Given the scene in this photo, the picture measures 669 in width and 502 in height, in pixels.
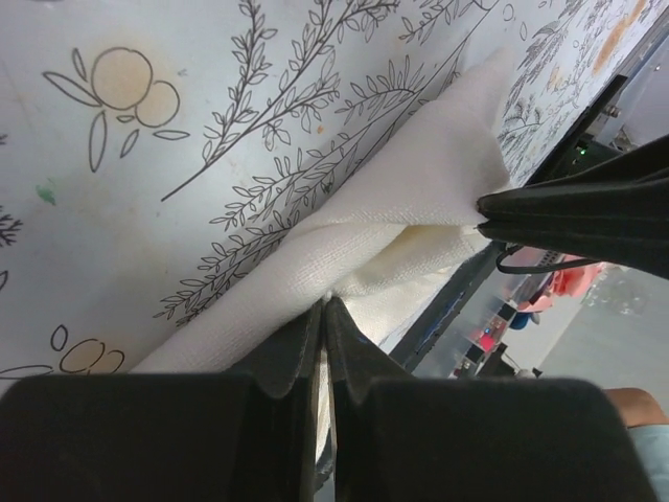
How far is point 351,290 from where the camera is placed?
13.8cm

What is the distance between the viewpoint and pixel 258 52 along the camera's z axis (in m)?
0.082

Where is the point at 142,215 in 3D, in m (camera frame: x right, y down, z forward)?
(-0.037, -0.008, 0.083)

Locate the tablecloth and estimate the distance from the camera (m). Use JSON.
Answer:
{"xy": [157, 188], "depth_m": 0.082}

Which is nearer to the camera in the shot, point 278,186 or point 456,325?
point 278,186

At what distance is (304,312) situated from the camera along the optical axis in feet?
0.386

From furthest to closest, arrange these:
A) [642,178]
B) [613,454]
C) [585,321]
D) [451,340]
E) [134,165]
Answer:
[585,321] > [451,340] > [642,178] > [134,165] > [613,454]

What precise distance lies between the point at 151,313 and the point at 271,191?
0.140ft

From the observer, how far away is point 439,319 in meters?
0.377

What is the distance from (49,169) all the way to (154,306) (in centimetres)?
4.3

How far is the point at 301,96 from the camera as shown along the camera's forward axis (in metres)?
0.098

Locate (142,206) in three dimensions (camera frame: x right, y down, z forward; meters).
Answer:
(-0.037, -0.010, 0.082)

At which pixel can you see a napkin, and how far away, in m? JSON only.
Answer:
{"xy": [418, 178], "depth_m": 0.118}

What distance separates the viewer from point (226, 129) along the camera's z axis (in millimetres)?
87

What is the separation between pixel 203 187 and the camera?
91mm

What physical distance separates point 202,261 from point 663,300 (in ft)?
10.126

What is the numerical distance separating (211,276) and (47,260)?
1.62 inches

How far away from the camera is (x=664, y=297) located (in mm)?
2418

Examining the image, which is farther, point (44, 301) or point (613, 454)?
point (44, 301)
